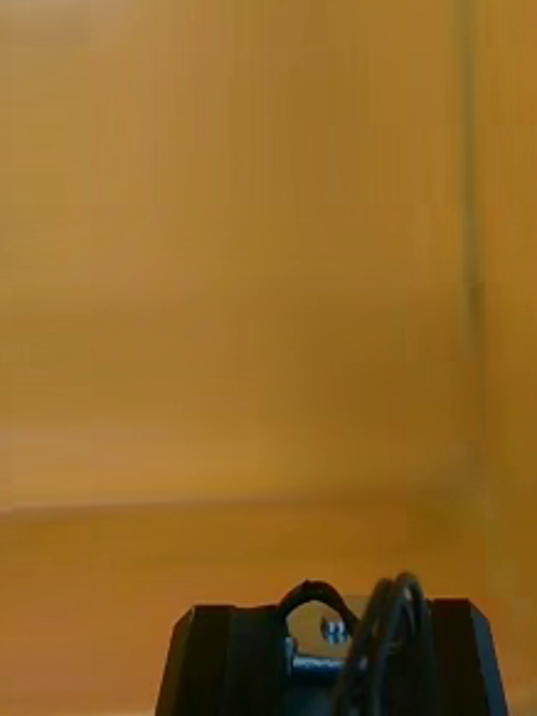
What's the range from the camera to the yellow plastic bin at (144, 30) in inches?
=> About 8.3 in
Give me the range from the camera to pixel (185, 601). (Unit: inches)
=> About 8.9 in
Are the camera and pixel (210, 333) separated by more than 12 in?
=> No
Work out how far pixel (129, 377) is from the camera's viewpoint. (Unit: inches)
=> About 9.6 in
